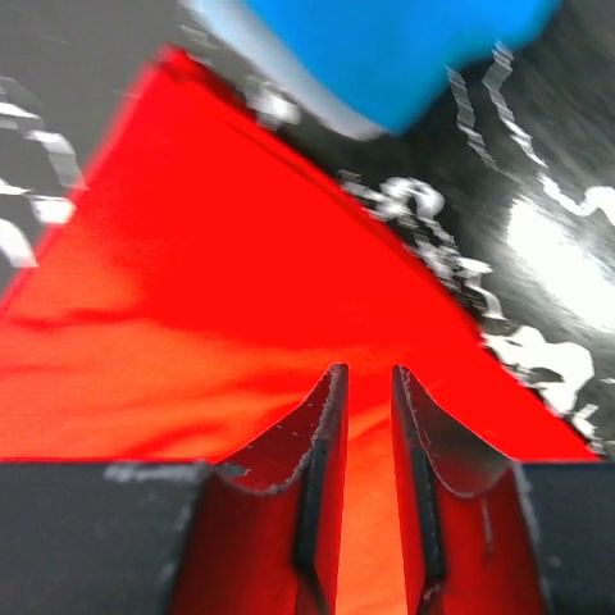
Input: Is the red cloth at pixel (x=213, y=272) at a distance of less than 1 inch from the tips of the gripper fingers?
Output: no
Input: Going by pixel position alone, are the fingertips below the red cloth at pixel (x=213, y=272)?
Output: yes
